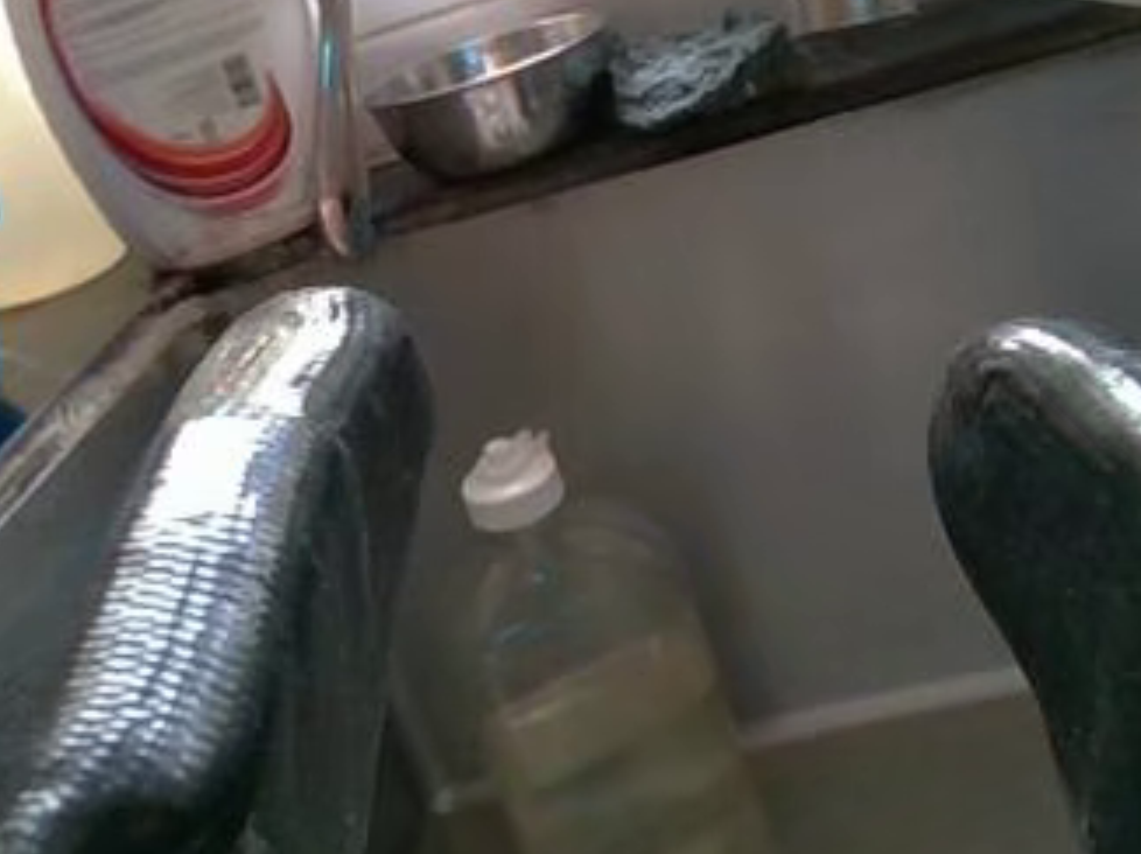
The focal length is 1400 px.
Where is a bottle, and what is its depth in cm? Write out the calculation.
Location: (617, 768)
Edge pixels: (483, 718), (706, 644)
Span in the image = √((706 - 483)² + (718 - 644)²) = 235 px
Actual span ≈ 7.5 cm
Depth = focal length × actual span / span in the image = 1400 × 7.5 / 235 = 44.7 cm
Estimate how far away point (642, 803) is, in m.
0.442
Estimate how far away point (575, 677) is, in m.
0.425
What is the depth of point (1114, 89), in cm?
42.0
